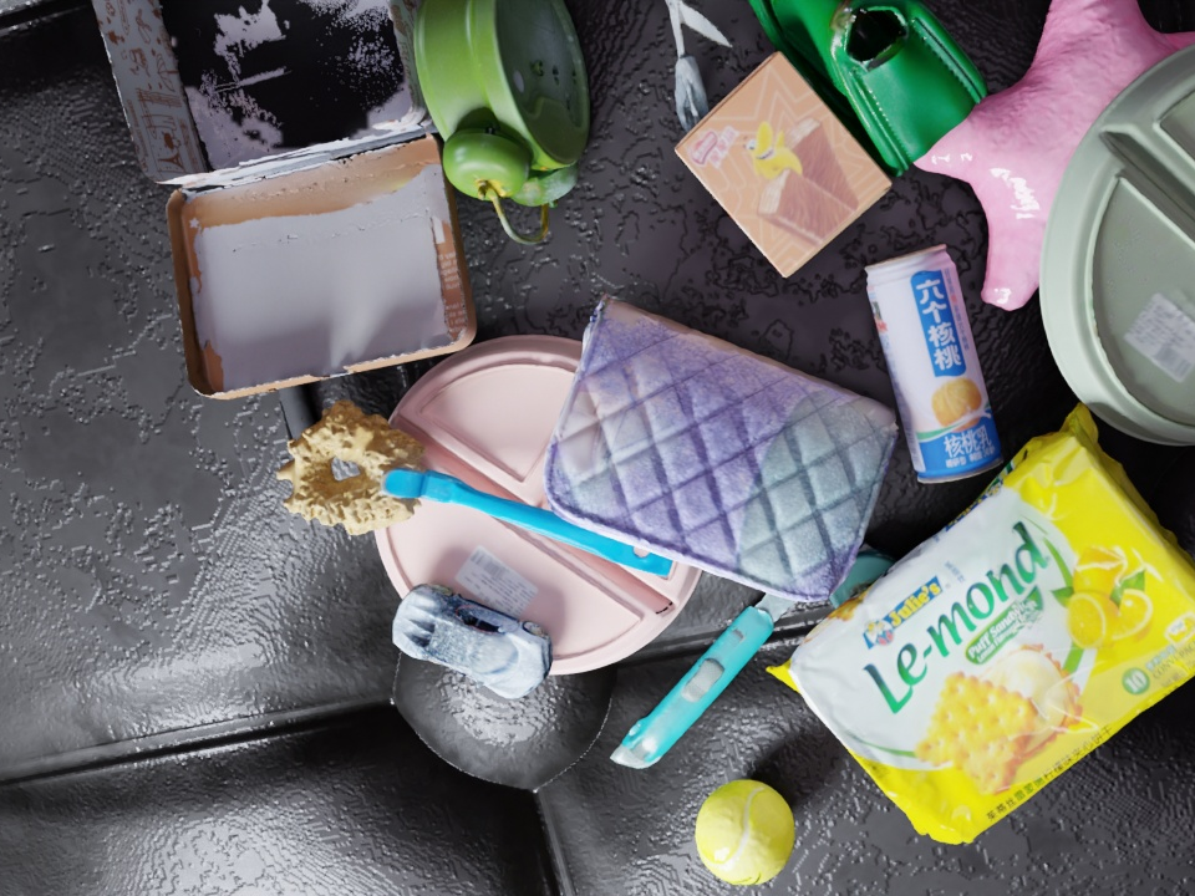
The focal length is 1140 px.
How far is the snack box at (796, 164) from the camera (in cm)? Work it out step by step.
Endpoints: (723, 98), (841, 233)
Actual span ≈ 10.2 cm
Span in the image = √((841 - 723)² + (233 - 98)²) = 179 px
Depth = focal length × actual span / span in the image = 1140 × 10.2 / 179 = 65.0 cm
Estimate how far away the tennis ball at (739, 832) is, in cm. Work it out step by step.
Endpoints: (745, 779), (745, 886)
Actual span ≈ 6.9 cm
Span in the image = 886 - 779 = 107 px
Depth = focal length × actual span / span in the image = 1140 × 6.9 / 107 = 73.5 cm
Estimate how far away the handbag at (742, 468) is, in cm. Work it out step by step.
Endpoints: (566, 402), (872, 515)
Actual span ≈ 19.3 cm
Span in the image = √((872 - 566)² + (515 - 402)²) = 326 px
Depth = focal length × actual span / span in the image = 1140 × 19.3 / 326 = 67.5 cm
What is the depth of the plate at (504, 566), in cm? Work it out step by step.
Endpoints: (443, 360), (604, 667)
Actual span ≈ 22.4 cm
Span in the image = √((604 - 443)² + (667 - 360)²) = 347 px
Depth = focal length × actual span / span in the image = 1140 × 22.4 / 347 = 73.6 cm
